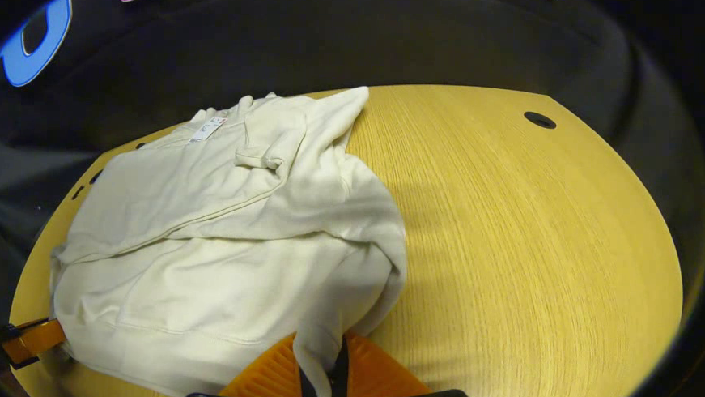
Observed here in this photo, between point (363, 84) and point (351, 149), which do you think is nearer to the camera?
point (351, 149)

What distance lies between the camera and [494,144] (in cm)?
27.3

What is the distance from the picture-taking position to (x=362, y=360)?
97 millimetres

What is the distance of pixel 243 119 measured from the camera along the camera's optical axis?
0.36 m

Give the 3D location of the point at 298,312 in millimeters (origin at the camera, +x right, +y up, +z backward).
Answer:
(-32, -80, -144)

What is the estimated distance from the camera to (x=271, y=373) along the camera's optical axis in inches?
3.19

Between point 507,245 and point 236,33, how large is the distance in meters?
0.45

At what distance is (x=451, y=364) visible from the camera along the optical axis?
11.7 centimetres

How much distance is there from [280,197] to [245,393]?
0.548ft

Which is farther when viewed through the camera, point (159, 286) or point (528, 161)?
point (528, 161)

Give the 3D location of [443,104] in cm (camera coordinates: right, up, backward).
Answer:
(14.1, 16.3, -36.0)

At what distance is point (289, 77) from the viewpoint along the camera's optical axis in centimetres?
39.2

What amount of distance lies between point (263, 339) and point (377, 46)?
441mm

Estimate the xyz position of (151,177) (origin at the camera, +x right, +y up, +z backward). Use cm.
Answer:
(-27.2, 4.0, -27.8)

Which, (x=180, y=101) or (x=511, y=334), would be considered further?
(x=180, y=101)

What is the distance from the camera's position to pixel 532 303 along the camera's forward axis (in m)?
0.14

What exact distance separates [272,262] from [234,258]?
3.2cm

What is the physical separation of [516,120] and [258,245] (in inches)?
15.28

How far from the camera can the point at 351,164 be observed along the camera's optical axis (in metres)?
0.24

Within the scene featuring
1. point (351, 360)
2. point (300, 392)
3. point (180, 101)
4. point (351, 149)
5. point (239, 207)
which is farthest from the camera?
point (180, 101)

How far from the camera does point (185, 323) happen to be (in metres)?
0.13

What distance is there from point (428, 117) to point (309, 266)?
274mm

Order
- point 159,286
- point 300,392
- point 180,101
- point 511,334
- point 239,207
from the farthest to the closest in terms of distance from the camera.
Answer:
point 180,101 → point 239,207 → point 159,286 → point 511,334 → point 300,392
